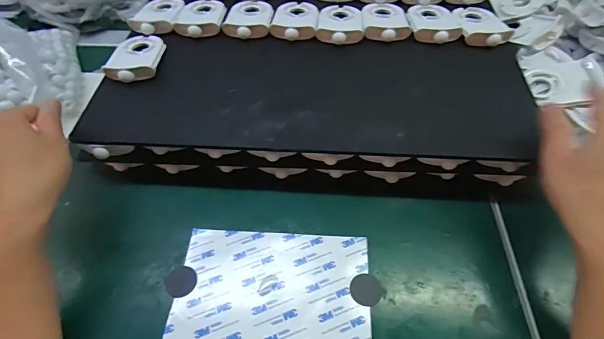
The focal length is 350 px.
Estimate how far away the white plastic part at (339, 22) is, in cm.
45.6
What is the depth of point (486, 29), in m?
0.440
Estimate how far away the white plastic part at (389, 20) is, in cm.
46.0
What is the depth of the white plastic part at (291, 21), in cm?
46.3
